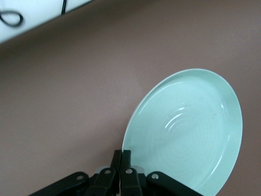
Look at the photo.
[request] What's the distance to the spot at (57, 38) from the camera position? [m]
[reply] 0.327 m.
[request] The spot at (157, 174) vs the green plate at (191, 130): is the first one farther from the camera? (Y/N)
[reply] N.
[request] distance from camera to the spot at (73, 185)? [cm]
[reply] 10.1 cm.
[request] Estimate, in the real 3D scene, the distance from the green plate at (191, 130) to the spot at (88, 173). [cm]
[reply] 21.9 cm.
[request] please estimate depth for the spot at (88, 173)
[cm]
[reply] 30.7 cm.
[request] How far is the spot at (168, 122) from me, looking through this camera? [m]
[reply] 0.184 m.
